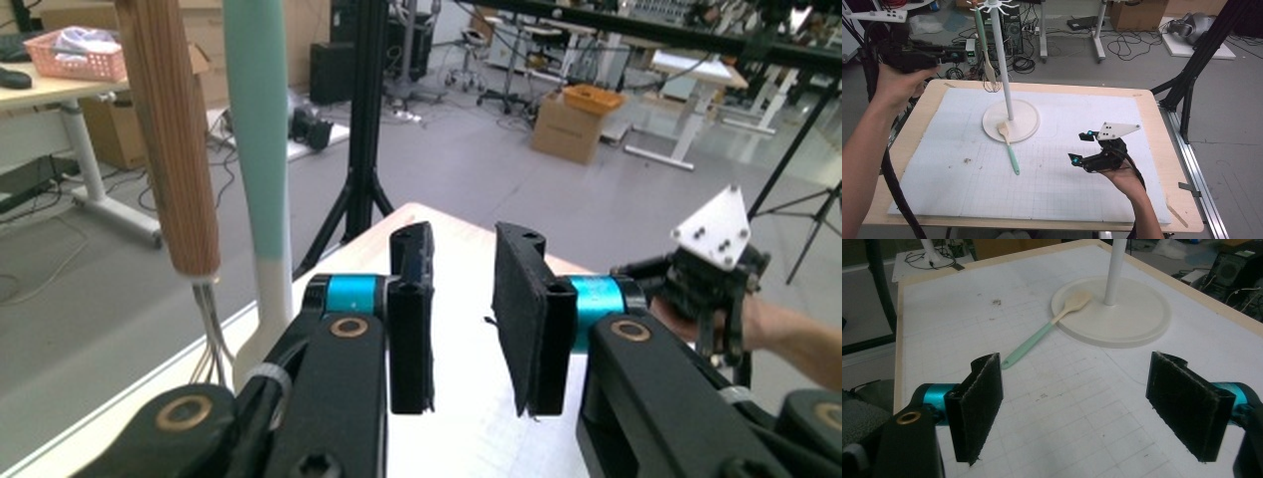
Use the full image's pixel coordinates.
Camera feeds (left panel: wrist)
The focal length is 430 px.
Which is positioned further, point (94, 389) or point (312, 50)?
point (312, 50)

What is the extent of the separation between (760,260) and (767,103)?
5.325 metres

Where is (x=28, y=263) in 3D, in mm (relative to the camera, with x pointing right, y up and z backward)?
(-1360, -89, -1482)

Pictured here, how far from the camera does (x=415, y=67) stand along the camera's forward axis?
13.556ft

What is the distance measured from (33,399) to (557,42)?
4.660 meters

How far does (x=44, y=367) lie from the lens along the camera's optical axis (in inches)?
45.87

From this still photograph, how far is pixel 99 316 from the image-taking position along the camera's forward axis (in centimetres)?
133.6

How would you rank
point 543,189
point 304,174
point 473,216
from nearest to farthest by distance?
point 473,216 < point 304,174 < point 543,189

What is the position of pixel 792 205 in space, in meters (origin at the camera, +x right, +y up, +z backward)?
(2.125, 0.182, -2.442)

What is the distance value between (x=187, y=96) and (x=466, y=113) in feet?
11.981

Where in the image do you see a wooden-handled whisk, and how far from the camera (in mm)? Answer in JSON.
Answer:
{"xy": [180, 139], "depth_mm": 145}

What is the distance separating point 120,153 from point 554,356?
2.510 m

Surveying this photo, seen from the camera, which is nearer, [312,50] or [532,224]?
[532,224]

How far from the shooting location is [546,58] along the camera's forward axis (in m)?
4.554

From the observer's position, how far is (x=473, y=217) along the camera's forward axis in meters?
2.160

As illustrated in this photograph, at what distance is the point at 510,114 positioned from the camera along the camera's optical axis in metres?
3.750

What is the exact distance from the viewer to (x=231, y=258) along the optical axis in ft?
5.422

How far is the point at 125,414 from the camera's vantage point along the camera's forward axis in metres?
0.441
